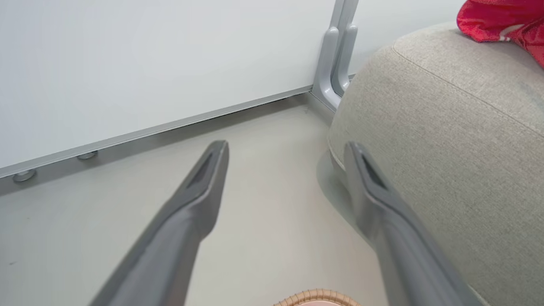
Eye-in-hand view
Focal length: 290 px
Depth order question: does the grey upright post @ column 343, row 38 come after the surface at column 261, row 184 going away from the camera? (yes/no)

Yes.

